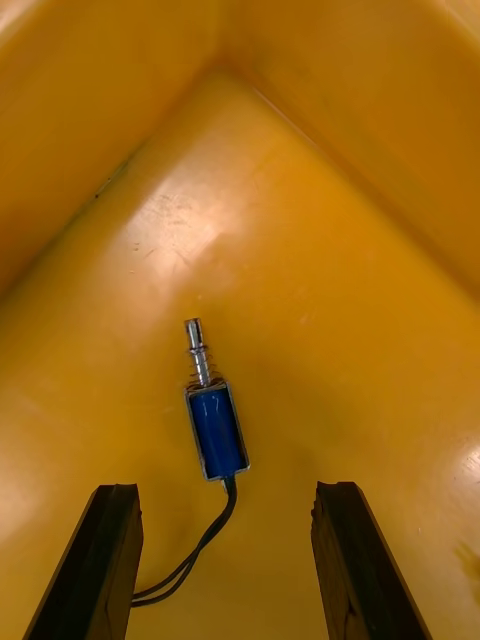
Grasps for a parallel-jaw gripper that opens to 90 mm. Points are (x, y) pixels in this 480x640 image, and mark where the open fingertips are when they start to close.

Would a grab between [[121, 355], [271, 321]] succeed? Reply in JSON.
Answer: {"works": false, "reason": "misses"}

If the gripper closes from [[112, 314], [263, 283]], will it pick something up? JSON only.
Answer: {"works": false, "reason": "misses"}

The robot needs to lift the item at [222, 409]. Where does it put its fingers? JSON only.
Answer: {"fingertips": [[159, 431], [266, 401]]}

